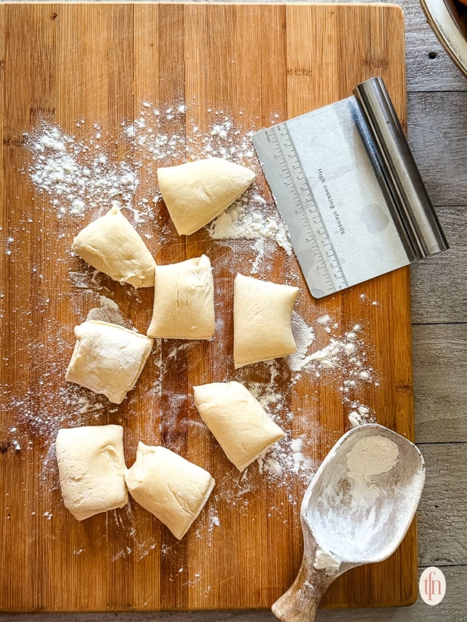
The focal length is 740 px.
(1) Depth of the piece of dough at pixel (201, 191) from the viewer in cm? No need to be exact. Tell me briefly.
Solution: That's 62 cm.
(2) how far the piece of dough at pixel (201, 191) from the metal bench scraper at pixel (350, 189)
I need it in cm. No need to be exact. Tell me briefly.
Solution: The distance is about 13 cm.
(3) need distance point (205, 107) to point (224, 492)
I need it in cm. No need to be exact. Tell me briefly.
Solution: About 33 cm.
